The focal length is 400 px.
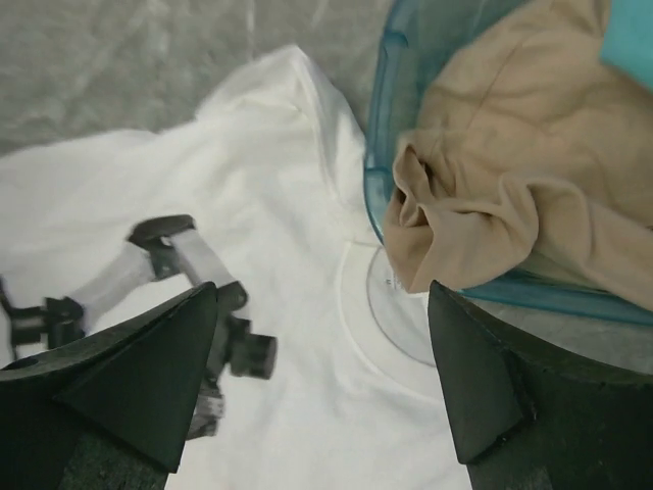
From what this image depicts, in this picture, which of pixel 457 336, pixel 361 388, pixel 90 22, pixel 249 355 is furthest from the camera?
pixel 90 22

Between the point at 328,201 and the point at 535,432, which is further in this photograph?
the point at 328,201

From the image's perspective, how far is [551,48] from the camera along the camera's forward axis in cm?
27.9

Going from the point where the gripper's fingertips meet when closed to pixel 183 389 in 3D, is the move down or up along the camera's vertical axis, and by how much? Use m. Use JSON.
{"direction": "down", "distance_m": 0.024}

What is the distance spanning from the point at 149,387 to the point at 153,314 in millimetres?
20

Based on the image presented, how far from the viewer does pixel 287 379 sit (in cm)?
34.7

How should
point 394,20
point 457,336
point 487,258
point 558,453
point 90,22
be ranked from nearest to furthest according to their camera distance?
1. point 558,453
2. point 457,336
3. point 487,258
4. point 394,20
5. point 90,22

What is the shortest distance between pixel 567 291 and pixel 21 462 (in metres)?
0.250

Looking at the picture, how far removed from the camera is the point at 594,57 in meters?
0.269

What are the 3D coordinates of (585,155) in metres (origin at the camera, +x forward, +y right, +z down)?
(0.285, 0.180, -0.063)

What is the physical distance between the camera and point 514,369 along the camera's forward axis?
77 mm

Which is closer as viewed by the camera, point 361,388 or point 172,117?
point 361,388

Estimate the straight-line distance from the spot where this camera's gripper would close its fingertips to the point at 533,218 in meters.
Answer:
0.155

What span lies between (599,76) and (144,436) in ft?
1.076

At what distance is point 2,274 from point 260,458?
34.4cm

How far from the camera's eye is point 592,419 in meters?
0.053

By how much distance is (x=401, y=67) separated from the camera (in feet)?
0.922

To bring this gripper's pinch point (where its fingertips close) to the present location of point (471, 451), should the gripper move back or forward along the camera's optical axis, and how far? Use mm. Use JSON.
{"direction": "back", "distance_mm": 50}

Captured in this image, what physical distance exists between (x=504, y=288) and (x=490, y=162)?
12.1cm

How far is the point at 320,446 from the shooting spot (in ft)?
1.094

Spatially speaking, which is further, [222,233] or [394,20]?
[222,233]

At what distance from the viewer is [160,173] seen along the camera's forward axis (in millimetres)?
402

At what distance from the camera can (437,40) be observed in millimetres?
309

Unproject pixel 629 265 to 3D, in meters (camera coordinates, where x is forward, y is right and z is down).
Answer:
(0.226, 0.167, 0.013)

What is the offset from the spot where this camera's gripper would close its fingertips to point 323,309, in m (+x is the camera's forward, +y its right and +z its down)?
(0.198, -0.004, 0.039)

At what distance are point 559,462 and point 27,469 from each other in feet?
0.277

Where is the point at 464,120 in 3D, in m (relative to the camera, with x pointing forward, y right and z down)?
(0.323, 0.105, -0.098)
